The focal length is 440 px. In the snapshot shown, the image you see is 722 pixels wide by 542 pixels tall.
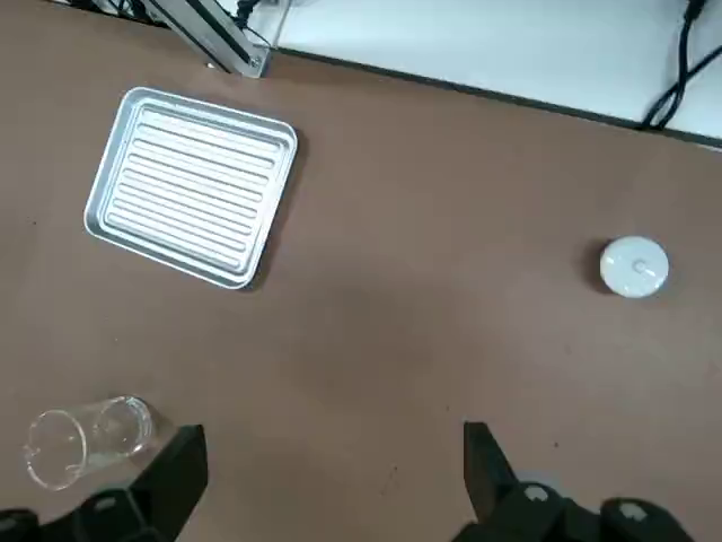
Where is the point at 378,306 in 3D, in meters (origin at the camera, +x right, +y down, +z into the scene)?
(0.017, 0.035, 0.457)

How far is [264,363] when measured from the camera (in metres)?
0.486

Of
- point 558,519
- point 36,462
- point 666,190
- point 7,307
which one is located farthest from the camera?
point 7,307

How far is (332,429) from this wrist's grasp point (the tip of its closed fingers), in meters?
0.325

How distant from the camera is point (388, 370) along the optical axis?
0.449m

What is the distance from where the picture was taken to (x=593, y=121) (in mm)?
422

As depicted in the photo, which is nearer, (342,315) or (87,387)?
(342,315)

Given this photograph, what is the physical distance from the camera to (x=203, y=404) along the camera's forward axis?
0.502 metres

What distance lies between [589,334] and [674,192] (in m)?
0.150

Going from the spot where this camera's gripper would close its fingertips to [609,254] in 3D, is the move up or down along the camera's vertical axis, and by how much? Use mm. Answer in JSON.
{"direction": "up", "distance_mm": 70}

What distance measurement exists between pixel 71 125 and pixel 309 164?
1.168 ft

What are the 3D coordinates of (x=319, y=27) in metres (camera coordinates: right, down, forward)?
(-0.049, -0.284, 0.503)

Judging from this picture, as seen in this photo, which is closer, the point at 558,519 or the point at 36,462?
the point at 558,519

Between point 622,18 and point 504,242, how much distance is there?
0.243 m

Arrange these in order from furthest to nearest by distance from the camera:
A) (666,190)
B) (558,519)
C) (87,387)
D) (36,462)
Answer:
(87,387) → (36,462) → (666,190) → (558,519)

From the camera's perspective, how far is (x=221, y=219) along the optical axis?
0.512 meters

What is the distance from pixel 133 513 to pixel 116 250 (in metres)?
0.534

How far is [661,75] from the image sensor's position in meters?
0.407

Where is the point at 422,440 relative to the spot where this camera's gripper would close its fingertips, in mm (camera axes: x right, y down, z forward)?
(68, 113, 280)

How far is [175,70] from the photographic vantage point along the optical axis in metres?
0.547

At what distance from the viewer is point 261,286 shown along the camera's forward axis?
49.4 cm

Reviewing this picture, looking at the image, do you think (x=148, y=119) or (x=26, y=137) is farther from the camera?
(x=26, y=137)

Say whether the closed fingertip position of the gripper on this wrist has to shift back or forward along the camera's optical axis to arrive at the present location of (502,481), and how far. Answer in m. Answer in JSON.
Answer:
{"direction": "back", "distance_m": 0.051}

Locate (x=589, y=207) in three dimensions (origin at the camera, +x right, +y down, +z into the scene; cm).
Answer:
(21.5, -6.2, 41.1)

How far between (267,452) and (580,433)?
318 mm

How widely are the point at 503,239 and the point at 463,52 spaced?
205 mm

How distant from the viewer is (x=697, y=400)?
0.377 metres
